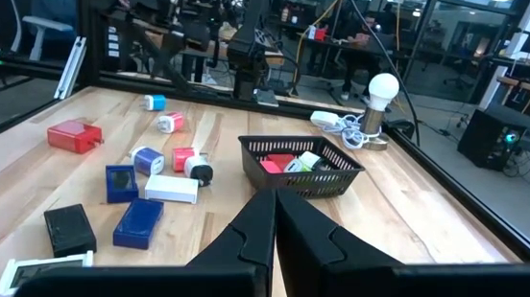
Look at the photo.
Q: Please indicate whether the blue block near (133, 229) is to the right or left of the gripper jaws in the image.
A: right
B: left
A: B
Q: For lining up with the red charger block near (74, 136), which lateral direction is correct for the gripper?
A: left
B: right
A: A
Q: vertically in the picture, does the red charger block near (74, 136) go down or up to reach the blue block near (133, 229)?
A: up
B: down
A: B
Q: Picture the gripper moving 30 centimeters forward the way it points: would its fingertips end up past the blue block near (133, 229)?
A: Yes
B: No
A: A
